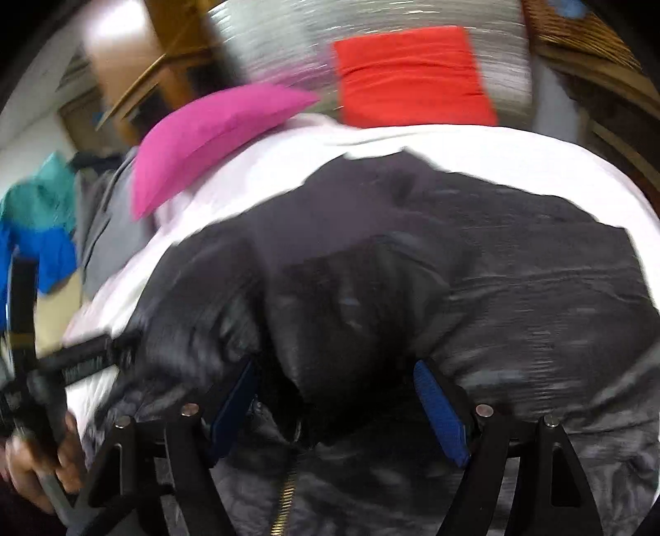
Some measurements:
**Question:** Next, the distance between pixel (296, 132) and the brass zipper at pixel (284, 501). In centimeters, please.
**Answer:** 52.7 centimeters.

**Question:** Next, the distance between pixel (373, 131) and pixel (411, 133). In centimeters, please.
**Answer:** 8.1 centimeters.

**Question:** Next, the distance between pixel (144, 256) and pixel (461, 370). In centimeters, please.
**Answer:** 57.0 centimeters.

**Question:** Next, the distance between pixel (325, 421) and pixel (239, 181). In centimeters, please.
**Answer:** 44.2 centimeters.

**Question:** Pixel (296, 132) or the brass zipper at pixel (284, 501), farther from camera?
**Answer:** Pixel (296, 132).

